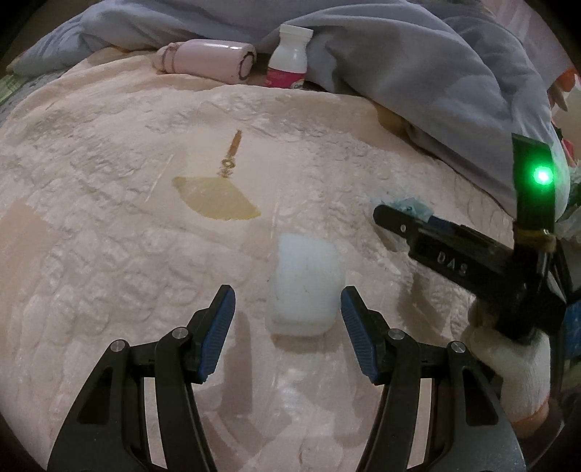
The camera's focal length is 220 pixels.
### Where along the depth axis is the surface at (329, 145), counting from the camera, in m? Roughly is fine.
0.23

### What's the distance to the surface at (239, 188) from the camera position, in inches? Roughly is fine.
7

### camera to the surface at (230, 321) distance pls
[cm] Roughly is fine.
11

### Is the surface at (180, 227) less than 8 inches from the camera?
yes

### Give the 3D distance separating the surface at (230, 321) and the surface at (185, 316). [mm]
36

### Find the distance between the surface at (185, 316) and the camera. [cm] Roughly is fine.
12

